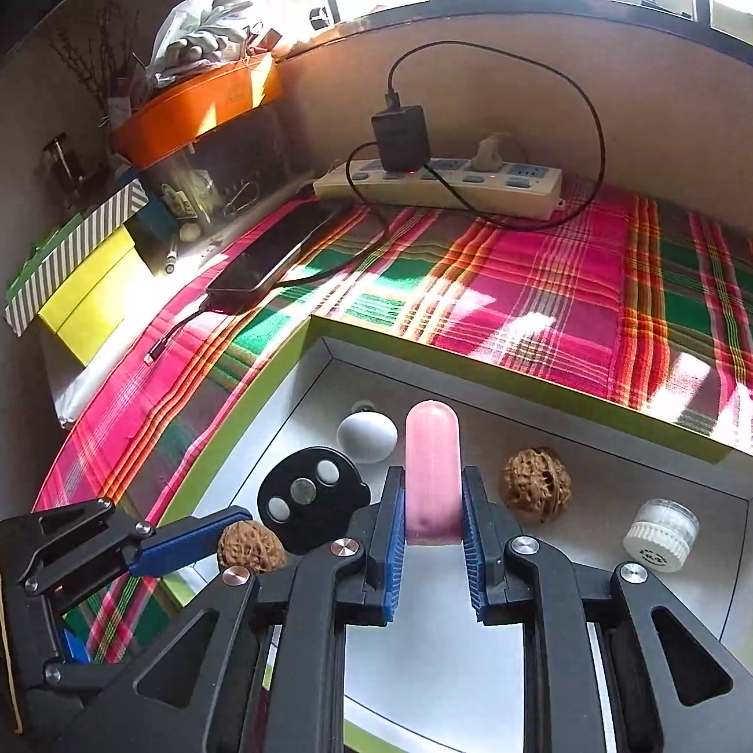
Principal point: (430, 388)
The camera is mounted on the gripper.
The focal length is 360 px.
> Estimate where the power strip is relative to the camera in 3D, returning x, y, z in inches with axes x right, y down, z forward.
(2.9, -6.4, 10.0)
